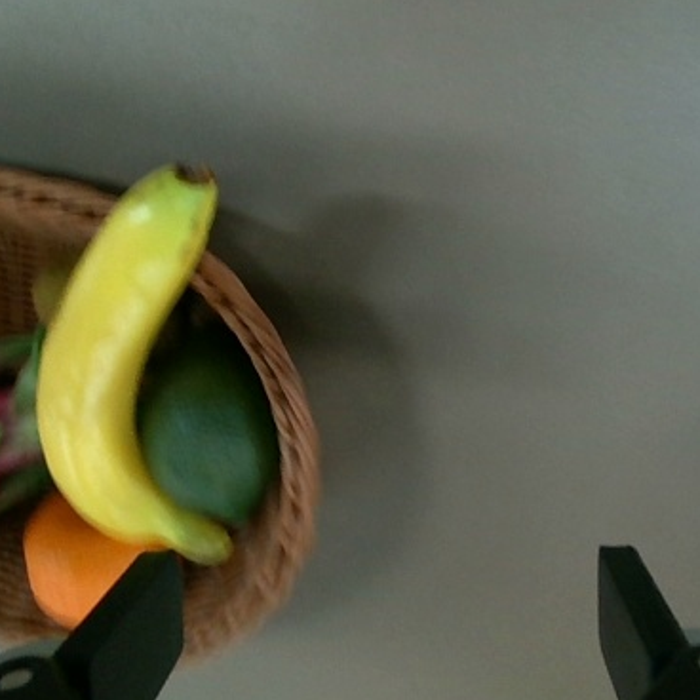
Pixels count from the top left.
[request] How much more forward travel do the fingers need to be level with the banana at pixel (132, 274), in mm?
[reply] Looks like 129 millimeters.
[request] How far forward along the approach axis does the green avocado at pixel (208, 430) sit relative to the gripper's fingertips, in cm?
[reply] 16.0 centimeters more.
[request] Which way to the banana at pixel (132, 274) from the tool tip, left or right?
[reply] I'm going with left.
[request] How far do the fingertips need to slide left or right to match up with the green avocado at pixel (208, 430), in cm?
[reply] 8.9 centimeters to the left, roughly.
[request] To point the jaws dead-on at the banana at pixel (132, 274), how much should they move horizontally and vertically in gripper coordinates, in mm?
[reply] You'd move 107 millimeters to the left and 54 millimeters up.
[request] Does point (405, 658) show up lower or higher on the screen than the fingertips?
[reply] Point (405, 658) is lower in the image.
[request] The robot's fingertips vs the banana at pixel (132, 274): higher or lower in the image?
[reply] In the image, the robot's fingertips appear lower than the banana at pixel (132, 274).
